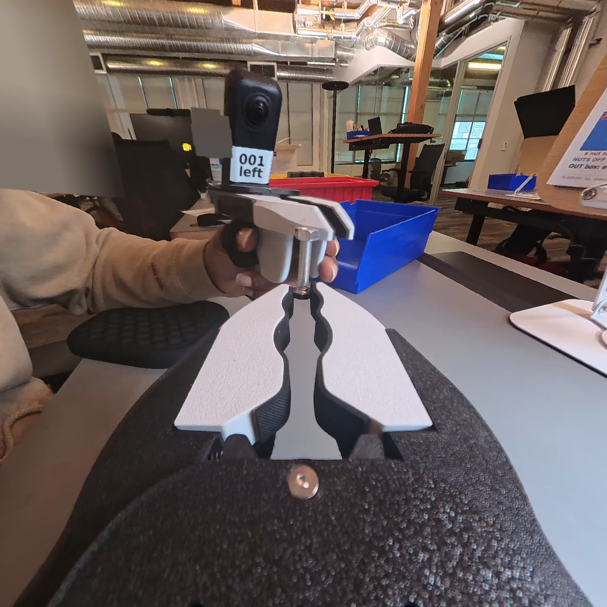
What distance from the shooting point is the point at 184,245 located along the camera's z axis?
30.6cm

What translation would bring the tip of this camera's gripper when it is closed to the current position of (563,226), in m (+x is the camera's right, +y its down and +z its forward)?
(1.385, -0.400, 1.212)

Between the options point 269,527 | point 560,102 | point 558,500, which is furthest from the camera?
point 560,102

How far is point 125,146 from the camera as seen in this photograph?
1.073 meters

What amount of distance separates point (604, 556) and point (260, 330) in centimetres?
23.1

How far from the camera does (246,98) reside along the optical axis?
0.197m

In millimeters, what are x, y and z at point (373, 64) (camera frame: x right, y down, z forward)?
(1280, -4376, 4654)

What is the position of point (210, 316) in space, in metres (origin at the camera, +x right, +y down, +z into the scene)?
(-0.120, 0.017, 0.329)

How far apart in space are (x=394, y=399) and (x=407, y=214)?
593 mm

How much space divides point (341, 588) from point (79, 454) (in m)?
0.249

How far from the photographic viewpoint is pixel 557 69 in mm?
3651

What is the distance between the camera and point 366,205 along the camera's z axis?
636mm

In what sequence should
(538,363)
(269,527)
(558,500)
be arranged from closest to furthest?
1. (269,527)
2. (558,500)
3. (538,363)

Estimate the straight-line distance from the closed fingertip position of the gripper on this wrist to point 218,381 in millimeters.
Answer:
80

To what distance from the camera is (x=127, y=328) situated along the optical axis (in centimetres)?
30.8

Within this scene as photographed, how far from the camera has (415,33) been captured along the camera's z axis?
13.772 feet

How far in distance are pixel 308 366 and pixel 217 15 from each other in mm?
5927

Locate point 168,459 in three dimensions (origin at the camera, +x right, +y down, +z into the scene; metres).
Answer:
(-0.030, 0.035, 0.057)

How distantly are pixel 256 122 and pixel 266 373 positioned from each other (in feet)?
0.720

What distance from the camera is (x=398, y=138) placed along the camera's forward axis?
110.90 inches

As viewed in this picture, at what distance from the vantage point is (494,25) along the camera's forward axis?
372.6 centimetres

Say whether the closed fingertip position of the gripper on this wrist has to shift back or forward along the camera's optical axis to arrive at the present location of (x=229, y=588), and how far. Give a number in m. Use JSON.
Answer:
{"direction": "back", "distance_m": 0.106}

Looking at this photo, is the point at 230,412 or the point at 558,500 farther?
the point at 558,500

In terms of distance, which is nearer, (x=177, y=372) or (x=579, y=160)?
(x=177, y=372)

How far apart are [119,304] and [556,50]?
20.082 feet

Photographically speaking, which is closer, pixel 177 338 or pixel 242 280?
pixel 242 280

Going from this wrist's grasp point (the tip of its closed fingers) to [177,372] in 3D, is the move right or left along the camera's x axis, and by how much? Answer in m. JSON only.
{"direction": "left", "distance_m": 0.038}
